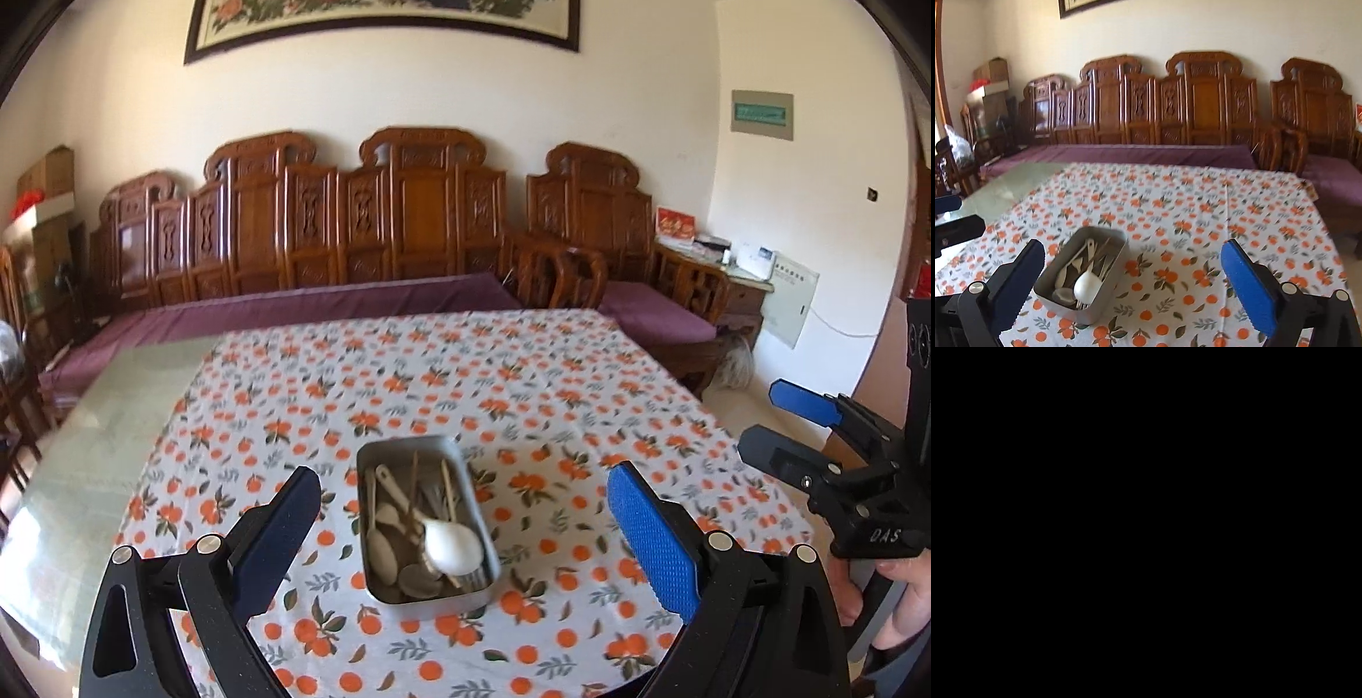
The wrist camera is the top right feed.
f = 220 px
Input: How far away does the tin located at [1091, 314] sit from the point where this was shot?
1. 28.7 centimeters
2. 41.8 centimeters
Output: 1. 28.7 centimeters
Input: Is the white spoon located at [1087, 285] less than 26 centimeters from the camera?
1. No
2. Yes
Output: 1. No
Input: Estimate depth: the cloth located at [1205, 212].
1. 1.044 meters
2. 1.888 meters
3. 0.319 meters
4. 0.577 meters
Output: 4. 0.577 meters
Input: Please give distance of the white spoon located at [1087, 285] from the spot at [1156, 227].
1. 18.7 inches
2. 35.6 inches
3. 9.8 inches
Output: 3. 9.8 inches
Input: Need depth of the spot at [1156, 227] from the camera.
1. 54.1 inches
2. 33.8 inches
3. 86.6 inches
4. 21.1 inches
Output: 4. 21.1 inches
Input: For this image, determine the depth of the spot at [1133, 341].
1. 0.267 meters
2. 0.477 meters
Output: 1. 0.267 meters
